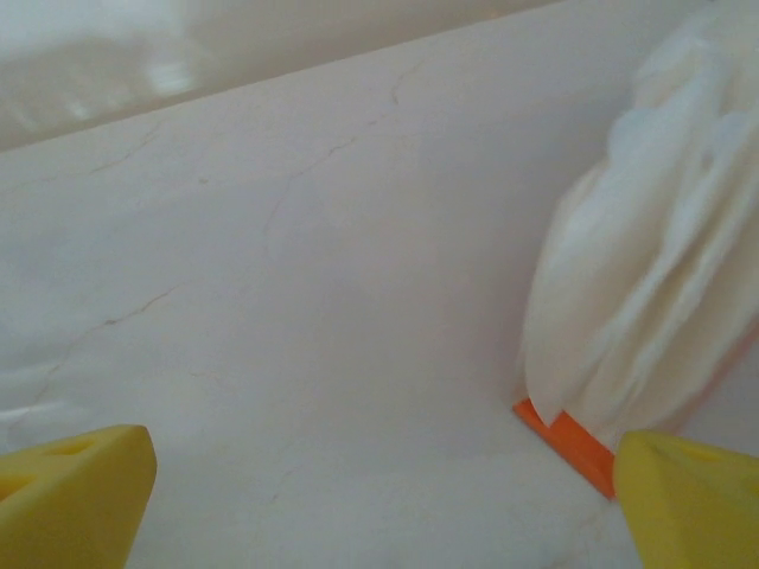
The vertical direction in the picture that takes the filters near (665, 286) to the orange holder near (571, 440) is down.
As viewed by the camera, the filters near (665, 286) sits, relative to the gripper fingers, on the right.
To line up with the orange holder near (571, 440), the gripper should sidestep right.
